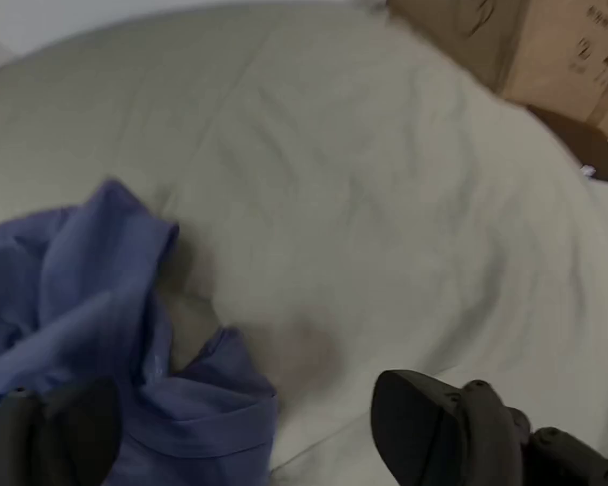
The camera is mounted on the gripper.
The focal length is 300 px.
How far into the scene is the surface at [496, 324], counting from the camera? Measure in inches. 6.9
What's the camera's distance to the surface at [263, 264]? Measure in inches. 7.3
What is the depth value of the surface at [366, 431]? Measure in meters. 0.138
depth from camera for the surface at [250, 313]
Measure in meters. 0.167
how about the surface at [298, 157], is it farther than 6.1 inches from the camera yes
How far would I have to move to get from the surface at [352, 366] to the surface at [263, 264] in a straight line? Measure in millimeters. 80
